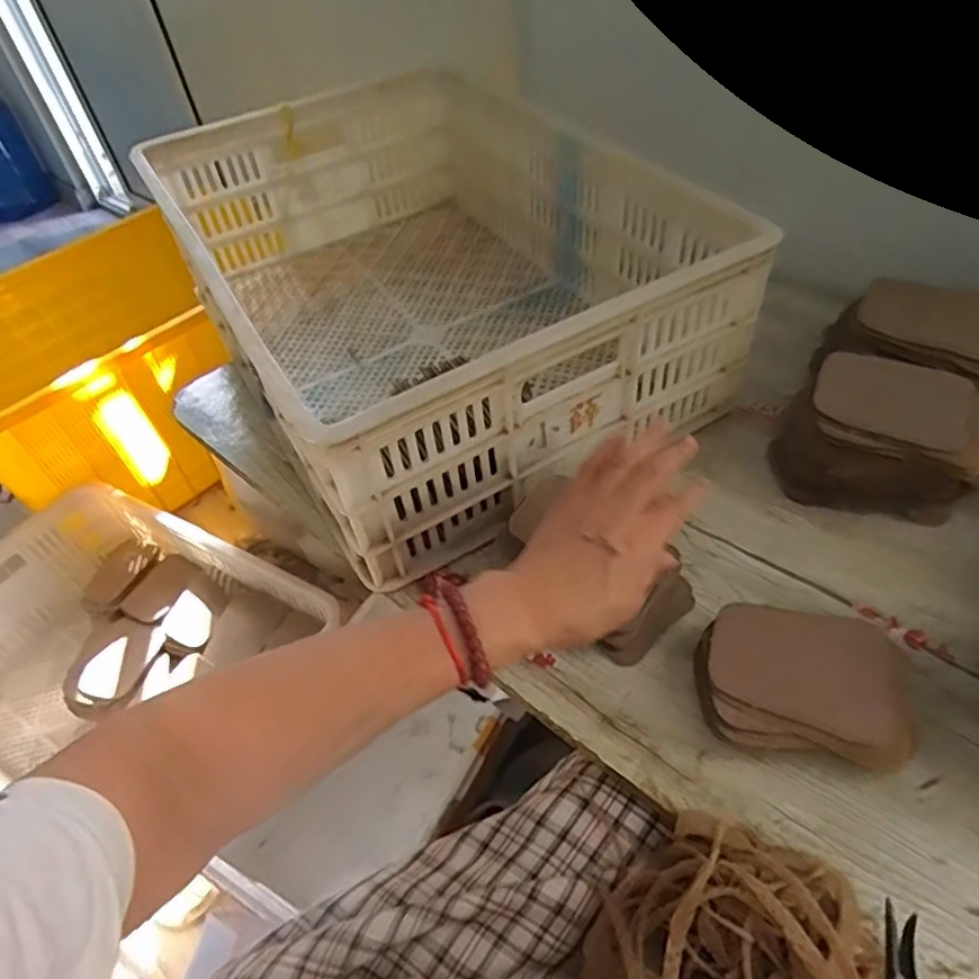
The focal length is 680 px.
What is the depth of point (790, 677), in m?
0.42
